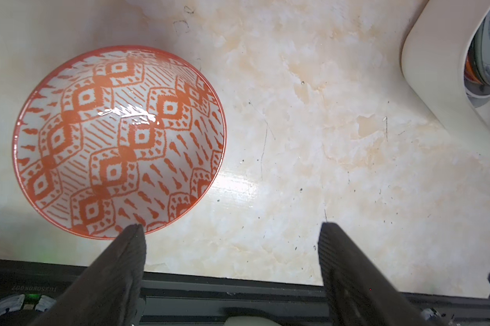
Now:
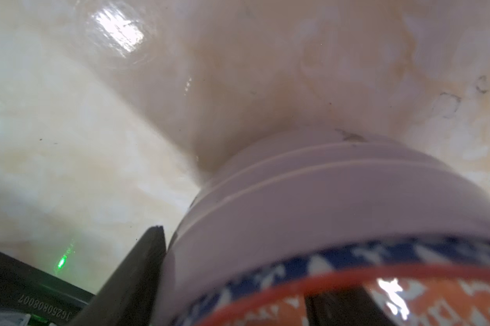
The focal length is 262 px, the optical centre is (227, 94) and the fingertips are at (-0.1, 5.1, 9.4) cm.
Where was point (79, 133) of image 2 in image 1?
[1, 136]
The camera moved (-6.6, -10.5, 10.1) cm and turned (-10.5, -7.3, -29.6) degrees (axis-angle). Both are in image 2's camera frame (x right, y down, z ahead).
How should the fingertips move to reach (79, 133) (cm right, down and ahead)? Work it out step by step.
In image 1: (1, 136)
Lens distortion: small
Corrected for the turn = (1, 136) rotated by (10.5, 7.3, 29.6) degrees = (67, -13)
Shift in y = -13 - 133 = -146 px
Pixels from centre = -13 - 94 = -107 px
Depth = (focal length × move down - pixels from centre × move ahead) / shift = (262 × (-10.5) - (-107) × 10.1) / (-146) = (-2751 - (-1080.7)) / (-146) = -1670.3 / (-146) = 11.4 cm
Right of the camera = (x - centre x) × depth / focal length = (79 - 227) × 11.4 / 262 = -6.4 cm
Down from the camera = (y - centre y) × depth / focal length = (133 - 94) × 11.4 / 262 = 1.7 cm
Offset = (right, down, depth) - fingertips = (-6.4, 1.7, 11.4) - (-0.1, 5.1, 9.4) = (-6.3, -3.4, 2.0) cm
Between the fingers? no
